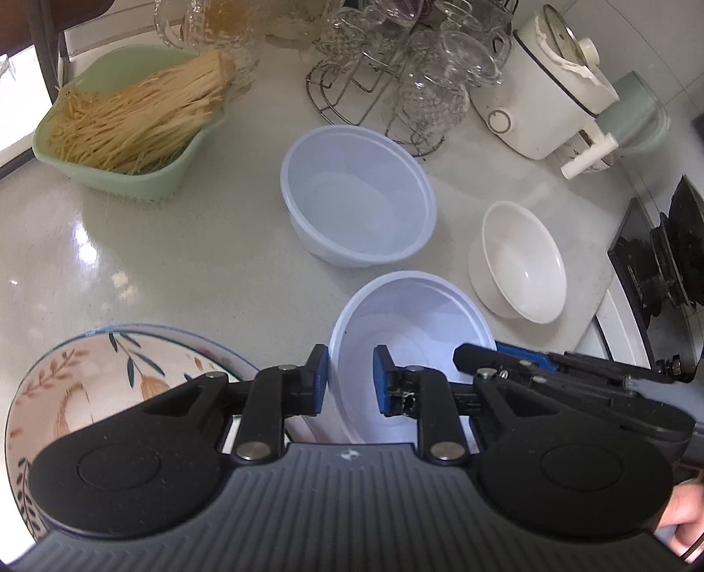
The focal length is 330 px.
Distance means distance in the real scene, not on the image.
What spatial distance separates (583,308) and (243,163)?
1.396 ft

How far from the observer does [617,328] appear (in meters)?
0.398

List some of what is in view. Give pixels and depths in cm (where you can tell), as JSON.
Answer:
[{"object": "stove", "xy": [660, 259]}, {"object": "white ceramic bowl", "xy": [521, 259], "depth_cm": 31.5}, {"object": "floral patterned plate", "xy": [110, 374], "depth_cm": 14.1}, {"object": "translucent plastic bowl", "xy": [414, 334], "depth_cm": 20.8}, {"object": "white electric pot", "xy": [555, 88], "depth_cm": 29.8}]

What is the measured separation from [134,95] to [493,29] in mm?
413

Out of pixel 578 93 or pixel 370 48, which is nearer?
pixel 370 48

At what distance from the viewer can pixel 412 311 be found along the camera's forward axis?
8.02 inches

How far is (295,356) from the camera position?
211 millimetres

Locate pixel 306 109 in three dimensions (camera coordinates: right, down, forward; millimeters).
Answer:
(-44, -163, 293)

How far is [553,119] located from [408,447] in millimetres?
444

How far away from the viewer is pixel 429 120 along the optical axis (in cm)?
25.9

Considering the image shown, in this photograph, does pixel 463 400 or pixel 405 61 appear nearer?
pixel 463 400

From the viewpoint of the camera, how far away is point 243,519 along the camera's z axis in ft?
0.133

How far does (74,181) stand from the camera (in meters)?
0.188

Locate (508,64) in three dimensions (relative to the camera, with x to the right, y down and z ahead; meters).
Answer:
(0.205, -0.275, 0.330)

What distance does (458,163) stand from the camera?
1.137 ft

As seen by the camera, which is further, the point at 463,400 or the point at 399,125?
the point at 399,125

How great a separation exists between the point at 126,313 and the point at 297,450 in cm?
18.1

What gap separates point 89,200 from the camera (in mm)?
189
